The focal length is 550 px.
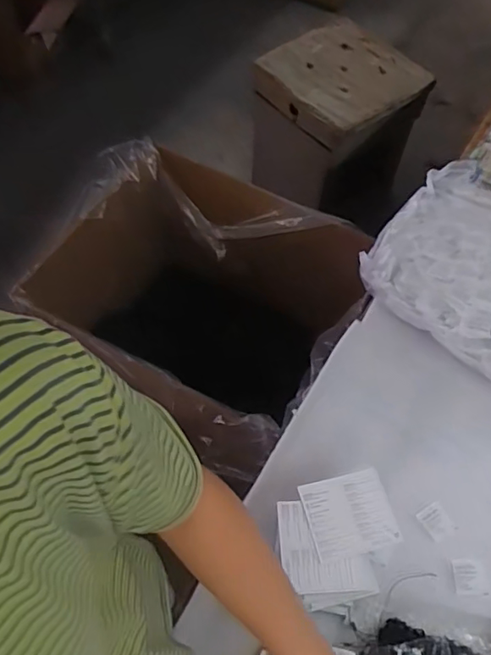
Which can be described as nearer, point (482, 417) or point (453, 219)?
point (482, 417)

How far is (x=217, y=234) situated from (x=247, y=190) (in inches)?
4.80

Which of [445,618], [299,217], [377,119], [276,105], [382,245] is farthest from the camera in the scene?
[276,105]

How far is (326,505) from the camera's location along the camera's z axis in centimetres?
64.4

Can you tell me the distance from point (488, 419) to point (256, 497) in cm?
35.0

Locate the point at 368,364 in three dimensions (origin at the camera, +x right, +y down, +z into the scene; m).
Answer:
(0.184, 0.056, 0.821)

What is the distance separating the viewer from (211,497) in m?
0.483

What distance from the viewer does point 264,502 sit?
713 mm

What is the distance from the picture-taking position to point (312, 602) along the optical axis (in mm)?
593

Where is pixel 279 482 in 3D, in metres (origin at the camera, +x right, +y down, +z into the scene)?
(0.046, 0.207, 0.730)

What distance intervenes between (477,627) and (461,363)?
1.172ft

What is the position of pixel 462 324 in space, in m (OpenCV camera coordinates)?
(0.308, -0.005, 0.779)

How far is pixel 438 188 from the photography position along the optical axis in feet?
3.158

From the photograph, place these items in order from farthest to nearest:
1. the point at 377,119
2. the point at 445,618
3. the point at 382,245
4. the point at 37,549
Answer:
the point at 377,119, the point at 382,245, the point at 445,618, the point at 37,549

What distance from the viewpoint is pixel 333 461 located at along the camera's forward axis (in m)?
0.747

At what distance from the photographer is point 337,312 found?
1.326 meters

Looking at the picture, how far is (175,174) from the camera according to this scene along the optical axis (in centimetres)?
130.5

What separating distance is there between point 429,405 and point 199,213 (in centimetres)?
79.0

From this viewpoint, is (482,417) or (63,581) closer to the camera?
(63,581)

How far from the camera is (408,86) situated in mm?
1672

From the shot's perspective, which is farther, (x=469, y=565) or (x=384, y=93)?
(x=384, y=93)

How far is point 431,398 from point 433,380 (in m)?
0.029

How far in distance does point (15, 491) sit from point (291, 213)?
108.2 cm
